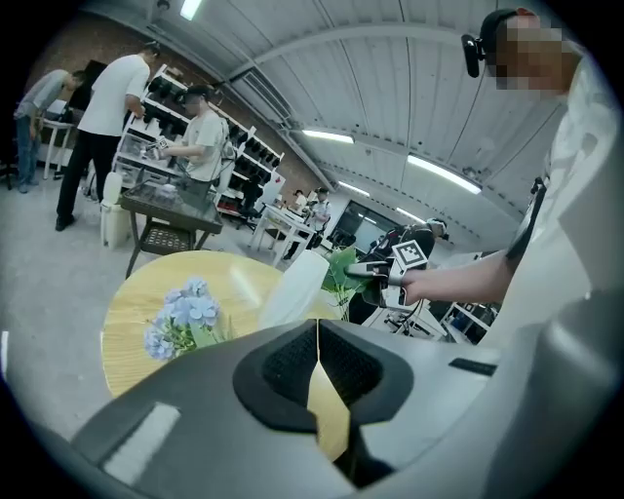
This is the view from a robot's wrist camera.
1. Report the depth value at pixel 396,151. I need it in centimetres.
About 211.0 cm from the camera.
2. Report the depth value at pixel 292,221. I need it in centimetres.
It's about 203.4 cm away.
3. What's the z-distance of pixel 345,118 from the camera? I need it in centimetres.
Approximately 218.5 cm.
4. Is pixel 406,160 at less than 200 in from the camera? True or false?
true
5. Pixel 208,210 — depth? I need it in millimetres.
That's 956 mm.
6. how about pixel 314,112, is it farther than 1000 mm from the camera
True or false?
true
